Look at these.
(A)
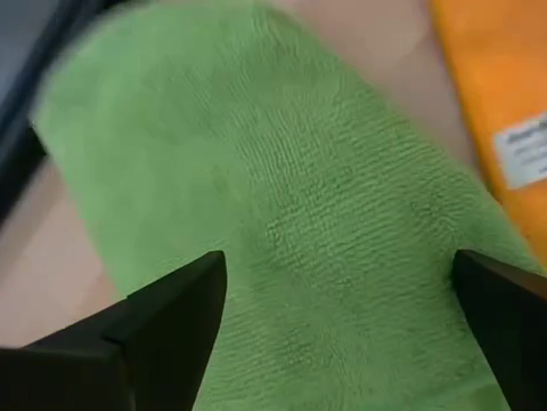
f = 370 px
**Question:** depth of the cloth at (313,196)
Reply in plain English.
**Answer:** From the lens, the cloth at (313,196) is about 12.2 centimeters away.

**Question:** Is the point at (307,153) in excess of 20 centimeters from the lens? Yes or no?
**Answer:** No

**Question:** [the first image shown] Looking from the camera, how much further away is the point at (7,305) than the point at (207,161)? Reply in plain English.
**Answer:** The depth offset of the point at (7,305) relative to the point at (207,161) is 8.0 centimeters.

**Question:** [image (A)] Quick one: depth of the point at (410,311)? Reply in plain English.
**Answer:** From the lens, the point at (410,311) is about 11.2 centimeters away.

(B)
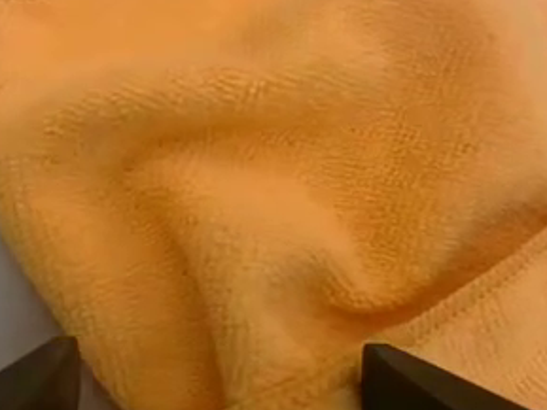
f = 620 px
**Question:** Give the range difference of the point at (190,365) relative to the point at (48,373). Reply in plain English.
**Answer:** From the viewpoint, the point at (190,365) is farther than the point at (48,373) by approximately 3.9 centimeters.

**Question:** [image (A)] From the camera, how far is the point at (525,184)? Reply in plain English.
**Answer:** The point at (525,184) lies at roughly 12.0 centimeters from the camera.

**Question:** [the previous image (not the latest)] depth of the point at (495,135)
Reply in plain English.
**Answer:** The distance from the camera to the point at (495,135) comes out to 12.4 centimeters.

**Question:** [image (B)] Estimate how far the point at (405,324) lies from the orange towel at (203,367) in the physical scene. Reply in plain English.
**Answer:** Taking depth into account, the orange towel at (203,367) and the point at (405,324) are 4.1 centimeters apart.

